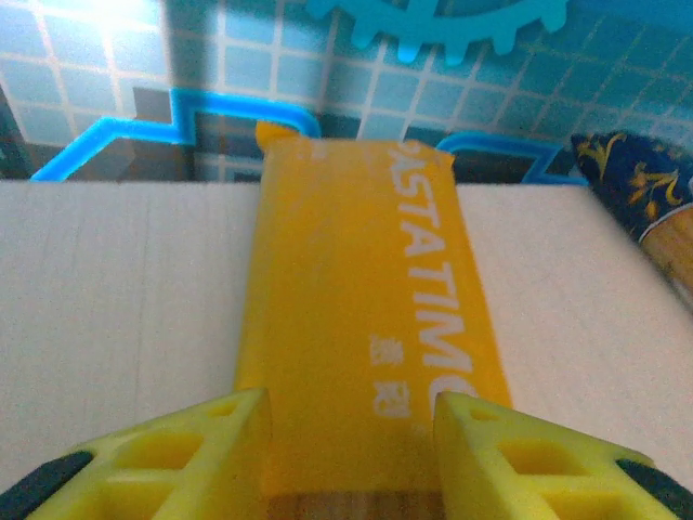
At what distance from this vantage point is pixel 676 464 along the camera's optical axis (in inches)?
5.53

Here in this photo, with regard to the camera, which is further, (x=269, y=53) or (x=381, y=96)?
(x=381, y=96)

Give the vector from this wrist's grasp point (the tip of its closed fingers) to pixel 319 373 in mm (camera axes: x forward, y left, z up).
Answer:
(18, 8, 4)

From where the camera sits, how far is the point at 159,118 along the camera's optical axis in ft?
1.08

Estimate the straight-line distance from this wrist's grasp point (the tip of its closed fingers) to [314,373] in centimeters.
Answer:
2.1

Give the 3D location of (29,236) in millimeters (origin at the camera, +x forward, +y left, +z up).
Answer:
(143, 109, 8)

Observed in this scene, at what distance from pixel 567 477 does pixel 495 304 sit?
0.12 meters

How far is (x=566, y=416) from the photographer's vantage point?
14.3 cm

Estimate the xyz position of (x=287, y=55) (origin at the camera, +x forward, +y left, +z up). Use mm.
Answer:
(301, 42, 146)

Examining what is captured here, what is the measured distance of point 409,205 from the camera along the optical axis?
155mm

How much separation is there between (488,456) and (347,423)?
0.05 m

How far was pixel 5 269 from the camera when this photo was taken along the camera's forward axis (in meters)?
0.13

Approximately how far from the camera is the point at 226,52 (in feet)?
0.97

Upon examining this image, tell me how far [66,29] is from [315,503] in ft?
1.07

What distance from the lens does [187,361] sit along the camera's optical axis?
128 mm

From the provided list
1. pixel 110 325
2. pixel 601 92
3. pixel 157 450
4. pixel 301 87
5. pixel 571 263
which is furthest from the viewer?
pixel 601 92

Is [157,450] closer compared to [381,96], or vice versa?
[157,450]

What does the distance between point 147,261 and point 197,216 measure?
28 millimetres

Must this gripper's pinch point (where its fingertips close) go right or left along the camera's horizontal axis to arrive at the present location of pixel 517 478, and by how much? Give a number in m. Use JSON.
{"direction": "right", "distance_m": 0.022}

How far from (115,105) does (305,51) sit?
0.495 feet

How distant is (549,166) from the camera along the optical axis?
398 millimetres

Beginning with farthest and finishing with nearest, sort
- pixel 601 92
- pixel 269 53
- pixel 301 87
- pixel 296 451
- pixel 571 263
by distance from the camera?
pixel 601 92, pixel 301 87, pixel 269 53, pixel 571 263, pixel 296 451

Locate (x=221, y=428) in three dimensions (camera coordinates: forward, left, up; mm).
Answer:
(71, 21, -29)

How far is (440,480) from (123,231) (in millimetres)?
132

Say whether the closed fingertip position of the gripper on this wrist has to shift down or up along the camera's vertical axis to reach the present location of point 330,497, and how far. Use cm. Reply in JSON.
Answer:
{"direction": "down", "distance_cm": 1.8}

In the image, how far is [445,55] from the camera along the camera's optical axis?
310mm
